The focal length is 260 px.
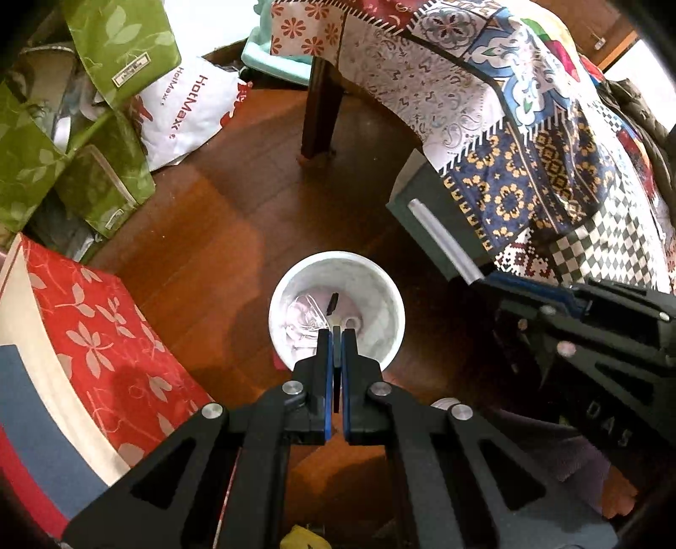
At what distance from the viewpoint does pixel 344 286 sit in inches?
18.51

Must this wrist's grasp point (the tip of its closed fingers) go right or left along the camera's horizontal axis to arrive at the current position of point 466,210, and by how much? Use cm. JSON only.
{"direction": "right", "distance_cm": 13.5}

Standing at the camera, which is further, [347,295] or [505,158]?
[347,295]

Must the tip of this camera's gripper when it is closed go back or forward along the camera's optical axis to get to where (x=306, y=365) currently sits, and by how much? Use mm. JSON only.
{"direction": "back", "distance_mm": 37}

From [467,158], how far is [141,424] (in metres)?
0.459

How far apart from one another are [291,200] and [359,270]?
285 mm

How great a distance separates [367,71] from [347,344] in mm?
330

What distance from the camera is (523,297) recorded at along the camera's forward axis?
9.2cm

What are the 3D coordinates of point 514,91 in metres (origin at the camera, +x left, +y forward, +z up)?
(-0.167, 0.157, 0.172)

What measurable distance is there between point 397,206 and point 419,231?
0.251 ft

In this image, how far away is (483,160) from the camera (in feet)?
0.690

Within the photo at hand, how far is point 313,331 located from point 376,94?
1.389 ft

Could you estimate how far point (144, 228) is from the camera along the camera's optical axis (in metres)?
0.488

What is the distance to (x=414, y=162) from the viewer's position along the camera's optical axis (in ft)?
1.568

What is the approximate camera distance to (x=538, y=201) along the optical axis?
0.735ft

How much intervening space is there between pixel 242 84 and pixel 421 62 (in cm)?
55.4

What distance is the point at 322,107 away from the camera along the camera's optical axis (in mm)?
426

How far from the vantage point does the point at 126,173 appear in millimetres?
390

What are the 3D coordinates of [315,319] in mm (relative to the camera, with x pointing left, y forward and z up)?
(45, 504, -93)

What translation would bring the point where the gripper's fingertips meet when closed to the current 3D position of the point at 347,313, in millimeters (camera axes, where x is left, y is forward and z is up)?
(-17, 380, -46)

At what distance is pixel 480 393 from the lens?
54.8 cm

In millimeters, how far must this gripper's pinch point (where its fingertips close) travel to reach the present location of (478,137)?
215

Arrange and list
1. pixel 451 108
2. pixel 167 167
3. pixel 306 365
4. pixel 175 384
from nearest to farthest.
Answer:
pixel 306 365, pixel 451 108, pixel 175 384, pixel 167 167

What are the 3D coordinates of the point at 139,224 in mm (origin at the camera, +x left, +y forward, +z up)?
(485, 486, 115)

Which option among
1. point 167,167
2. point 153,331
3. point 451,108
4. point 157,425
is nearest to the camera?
point 451,108

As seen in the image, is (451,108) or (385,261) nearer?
(451,108)

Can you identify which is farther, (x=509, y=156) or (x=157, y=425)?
(x=157, y=425)
